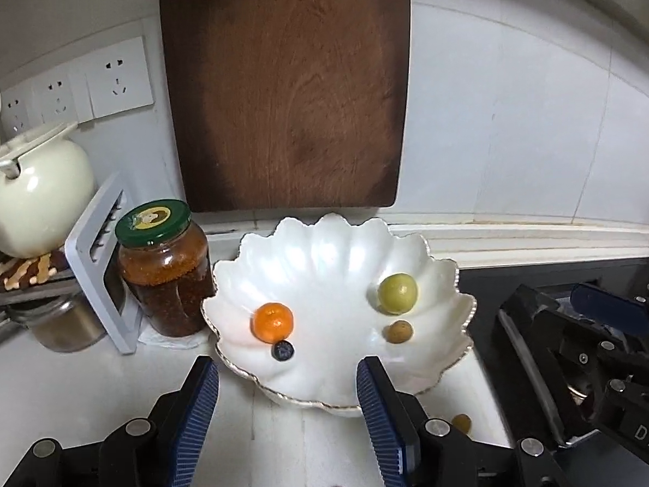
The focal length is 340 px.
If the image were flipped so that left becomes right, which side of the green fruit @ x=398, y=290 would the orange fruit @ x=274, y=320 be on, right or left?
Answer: Right.
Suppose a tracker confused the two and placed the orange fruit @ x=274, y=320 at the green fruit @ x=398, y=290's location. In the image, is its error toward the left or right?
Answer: Right.
